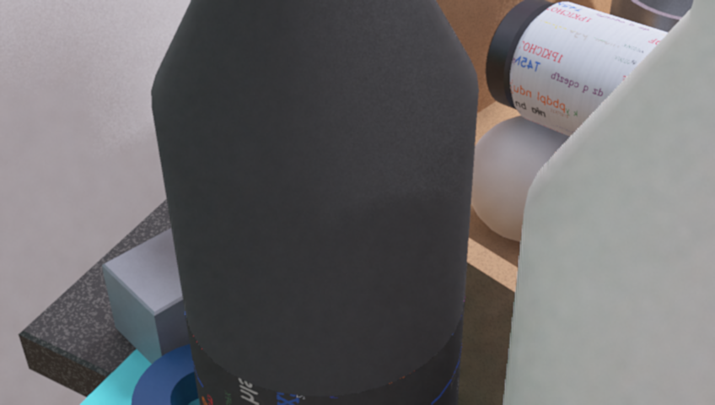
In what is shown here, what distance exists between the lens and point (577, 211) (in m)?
0.234

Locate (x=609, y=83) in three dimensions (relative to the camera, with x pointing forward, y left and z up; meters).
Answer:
(0.495, -0.113, 0.053)

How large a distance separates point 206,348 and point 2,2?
0.591 metres

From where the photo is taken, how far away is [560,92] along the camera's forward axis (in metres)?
0.513

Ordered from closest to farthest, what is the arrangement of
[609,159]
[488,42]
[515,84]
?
[609,159], [515,84], [488,42]

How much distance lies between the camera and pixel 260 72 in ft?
0.855

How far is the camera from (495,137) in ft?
1.838

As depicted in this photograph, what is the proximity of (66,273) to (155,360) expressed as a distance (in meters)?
0.536

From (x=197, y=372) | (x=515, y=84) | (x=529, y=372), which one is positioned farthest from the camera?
(x=515, y=84)

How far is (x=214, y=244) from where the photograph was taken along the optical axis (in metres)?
0.288

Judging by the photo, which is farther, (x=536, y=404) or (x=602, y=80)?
(x=602, y=80)

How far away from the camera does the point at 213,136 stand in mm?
269

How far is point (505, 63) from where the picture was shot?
53.4cm

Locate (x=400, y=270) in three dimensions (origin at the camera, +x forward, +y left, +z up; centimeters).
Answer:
(29.1, -1.1, -1.8)

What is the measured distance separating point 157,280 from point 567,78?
211 mm

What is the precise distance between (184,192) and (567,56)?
0.273 metres

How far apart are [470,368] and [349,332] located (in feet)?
0.497

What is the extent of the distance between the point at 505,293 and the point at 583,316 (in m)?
0.169

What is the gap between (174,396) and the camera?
0.498 meters

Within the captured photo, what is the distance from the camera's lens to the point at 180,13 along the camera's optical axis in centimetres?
104.0

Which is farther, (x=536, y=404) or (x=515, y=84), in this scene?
(x=515, y=84)

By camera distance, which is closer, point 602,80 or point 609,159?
point 609,159

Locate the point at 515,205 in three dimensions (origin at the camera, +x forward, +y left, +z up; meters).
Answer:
(0.549, -0.079, -0.001)
